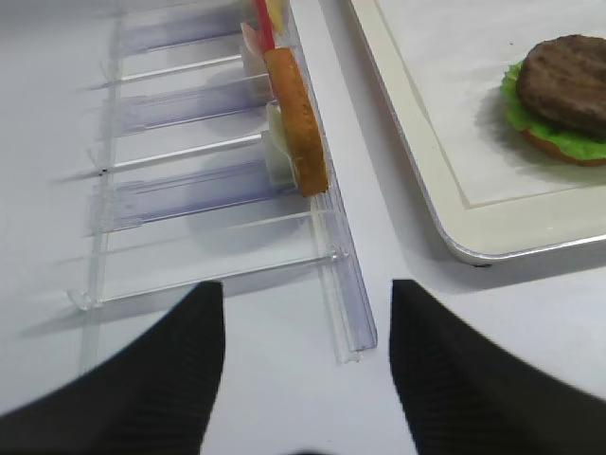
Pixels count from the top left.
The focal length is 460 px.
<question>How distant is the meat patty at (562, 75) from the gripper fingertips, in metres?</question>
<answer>0.297 metres away.</answer>
